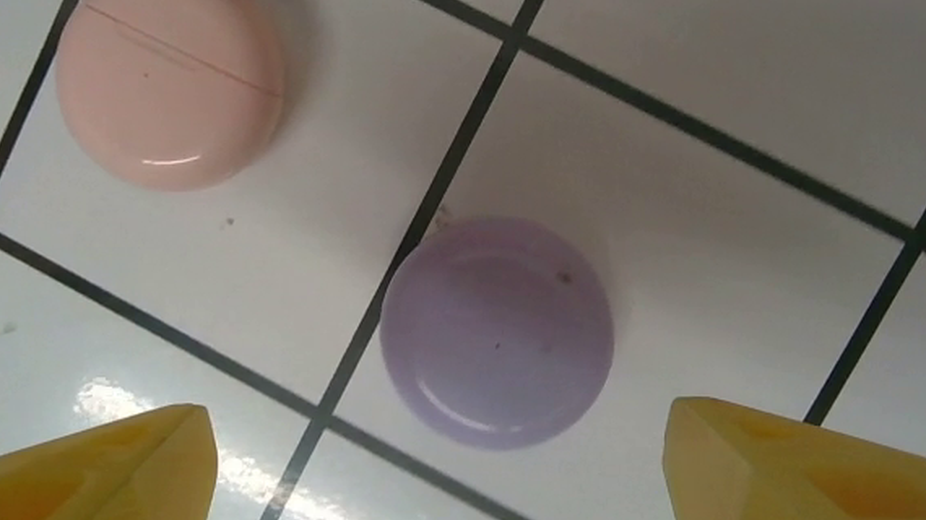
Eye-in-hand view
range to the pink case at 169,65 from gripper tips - 92 mm
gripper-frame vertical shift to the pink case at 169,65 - 38 mm up
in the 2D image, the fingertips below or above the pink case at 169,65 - below
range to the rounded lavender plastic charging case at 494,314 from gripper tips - 40 mm
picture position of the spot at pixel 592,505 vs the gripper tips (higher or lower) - lower
